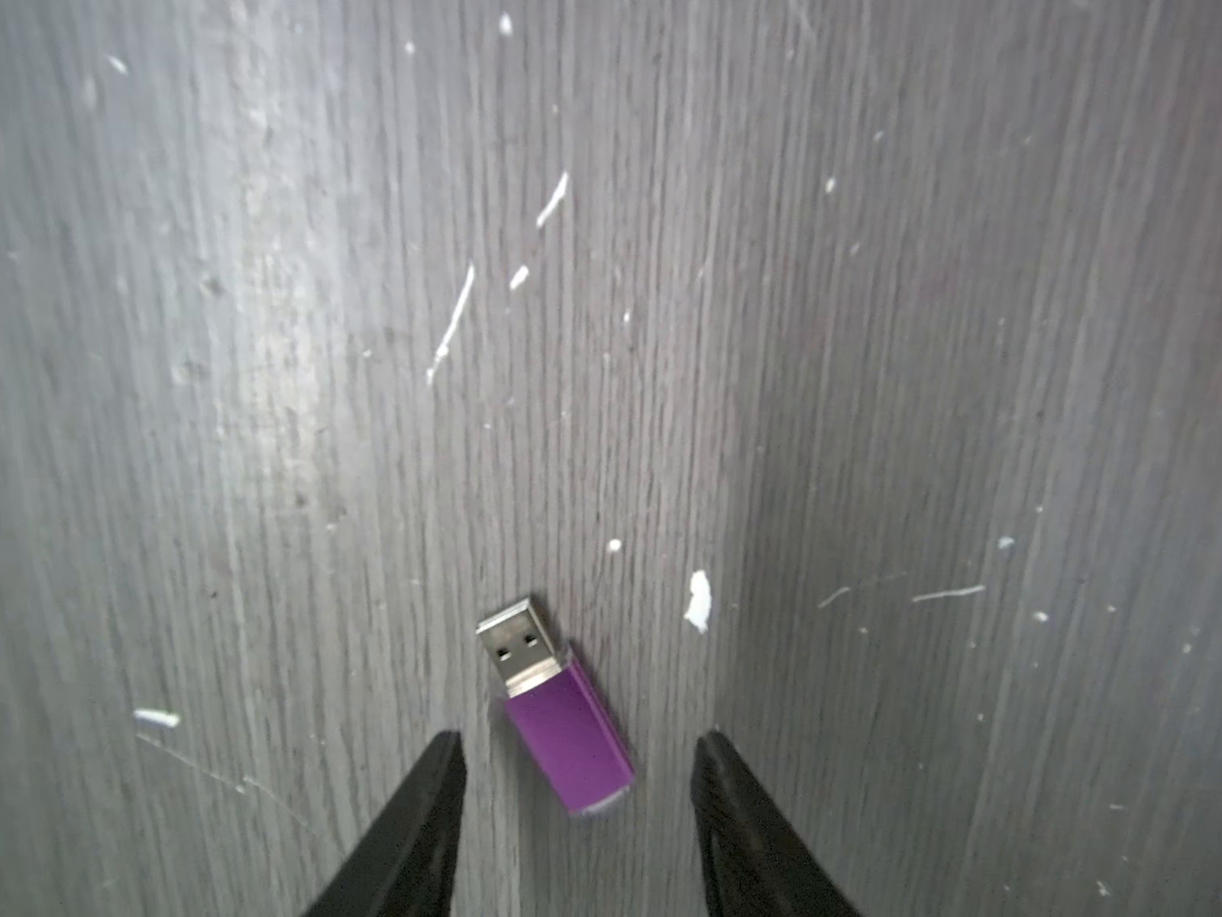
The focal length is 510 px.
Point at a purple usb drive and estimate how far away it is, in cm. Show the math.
Pixel: (557, 711)
Edges: (500, 611), (608, 803)
Span in the image = √((608 - 500)² + (803 - 611)²) = 220 px
Actual span ≈ 4.6 cm
Distance from the camera = focal length × actual span / span in the image = 510 × 4.6 / 220 = 10.7 cm
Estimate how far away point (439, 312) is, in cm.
9.1
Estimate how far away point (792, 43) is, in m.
0.09
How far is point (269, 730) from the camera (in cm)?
10.6
